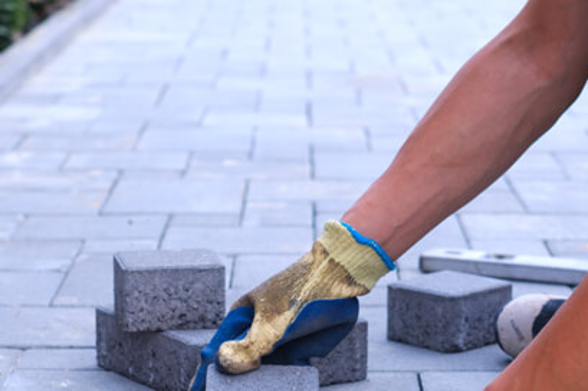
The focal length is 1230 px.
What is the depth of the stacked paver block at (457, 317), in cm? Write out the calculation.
Edge pixels: (386, 296), (512, 296)
True size ~ 28.0 cm
Apparent size = 512 - 386 = 126 px
Depth = focal length * true size / apparent size = 1230 * 28.0 / 126 = 273.3 cm
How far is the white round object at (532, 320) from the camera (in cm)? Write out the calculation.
Edge pixels: (564, 297), (511, 359)
True size ~ 17.3 cm
Apparent size = sqrt((564 - 511)**2 + (359 - 297)**2) = 82 px
Depth = focal length * true size / apparent size = 1230 * 17.3 / 82 = 259.5 cm
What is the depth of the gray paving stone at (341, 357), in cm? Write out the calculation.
Edge pixels: (367, 322), (320, 385)
True size ~ 15.9 cm
Apparent size = sqrt((367 - 320)**2 + (385 - 322)**2) = 79 px
Depth = focal length * true size / apparent size = 1230 * 15.9 / 79 = 247.6 cm
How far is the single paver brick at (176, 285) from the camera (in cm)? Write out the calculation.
Edge pixels: (113, 290), (225, 290)
True size ~ 21.6 cm
Apparent size = 225 - 113 = 112 px
Depth = focal length * true size / apparent size = 1230 * 21.6 / 112 = 237.2 cm
